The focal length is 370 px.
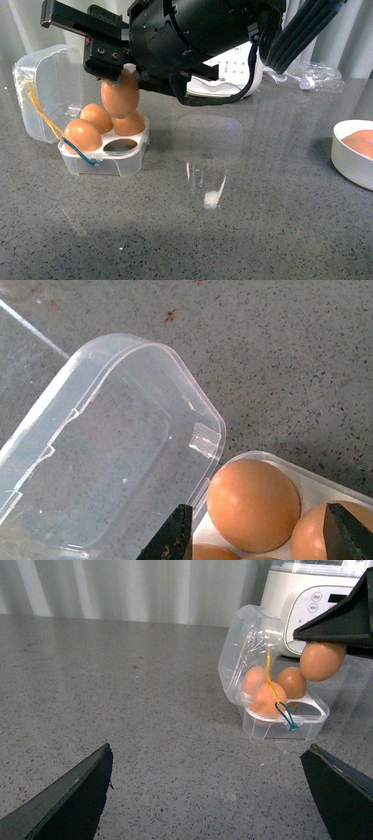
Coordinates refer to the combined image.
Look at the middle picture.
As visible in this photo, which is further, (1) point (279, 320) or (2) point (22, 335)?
(2) point (22, 335)

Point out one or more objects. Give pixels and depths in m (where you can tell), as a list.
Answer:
- small clear plastic egg box (321, 481)
- grey speckled countertop (367, 328): 0.226 m

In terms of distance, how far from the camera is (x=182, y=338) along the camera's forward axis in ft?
1.032

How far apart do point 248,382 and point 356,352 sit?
72 millimetres

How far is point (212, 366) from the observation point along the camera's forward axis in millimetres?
280

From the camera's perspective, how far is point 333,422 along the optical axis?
207 mm

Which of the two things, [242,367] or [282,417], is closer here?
[282,417]

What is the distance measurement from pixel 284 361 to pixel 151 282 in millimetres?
196

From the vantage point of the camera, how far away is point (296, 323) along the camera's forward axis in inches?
10.15

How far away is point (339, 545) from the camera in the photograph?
82mm

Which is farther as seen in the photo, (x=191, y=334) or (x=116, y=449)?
(x=191, y=334)

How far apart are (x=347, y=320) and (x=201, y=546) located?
6.79 inches

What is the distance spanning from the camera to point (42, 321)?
46.5cm

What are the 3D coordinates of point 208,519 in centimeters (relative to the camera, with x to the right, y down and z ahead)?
(1.1, 4.8, 17.7)

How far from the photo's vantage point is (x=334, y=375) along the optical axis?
0.729ft

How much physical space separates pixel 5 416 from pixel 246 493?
328mm

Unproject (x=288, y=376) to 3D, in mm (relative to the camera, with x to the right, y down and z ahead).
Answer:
(67, -29, 240)

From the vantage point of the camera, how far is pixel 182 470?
245 mm
